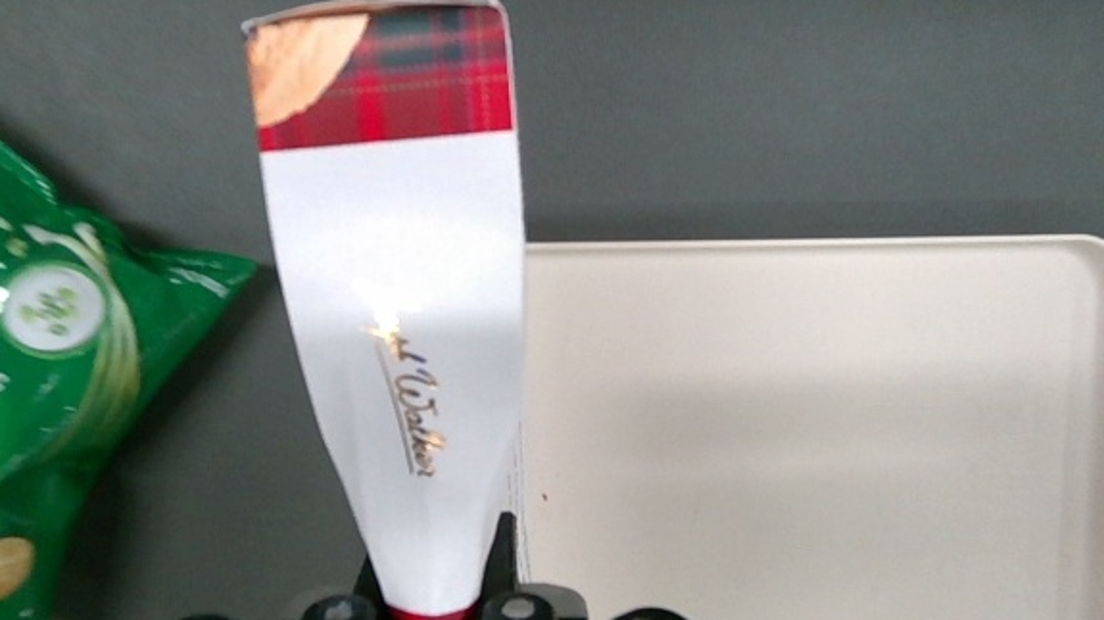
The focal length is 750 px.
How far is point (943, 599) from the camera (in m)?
0.423
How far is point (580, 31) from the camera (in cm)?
37.3
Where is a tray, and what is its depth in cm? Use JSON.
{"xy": [799, 467], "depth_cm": 40.9}
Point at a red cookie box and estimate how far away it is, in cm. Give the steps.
Position in the image: (394, 313)
Opposite edges: (295, 348), (522, 319)
Size in pixels = sqrt((522 - 295)^2 + (348 - 319)^2) = 229 px
Physical size: about 3.8 cm
Distance from the camera = focal length * physical size / size in pixels = 750 * 3.8 / 229 = 12.4 cm
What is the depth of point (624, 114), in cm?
38.1
